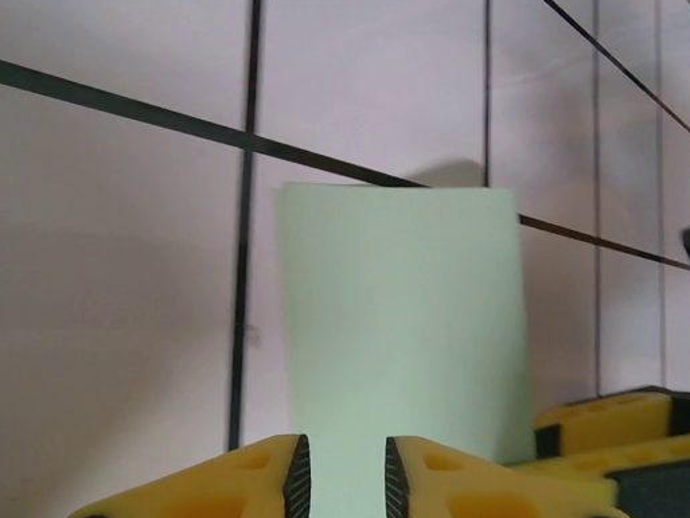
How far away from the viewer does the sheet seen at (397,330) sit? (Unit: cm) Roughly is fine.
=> 15
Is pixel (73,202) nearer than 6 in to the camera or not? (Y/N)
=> Y
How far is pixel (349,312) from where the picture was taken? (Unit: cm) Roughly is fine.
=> 14
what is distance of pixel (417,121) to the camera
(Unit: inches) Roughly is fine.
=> 6
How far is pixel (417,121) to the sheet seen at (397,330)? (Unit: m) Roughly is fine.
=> 0.06
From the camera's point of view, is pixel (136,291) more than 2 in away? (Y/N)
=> Y
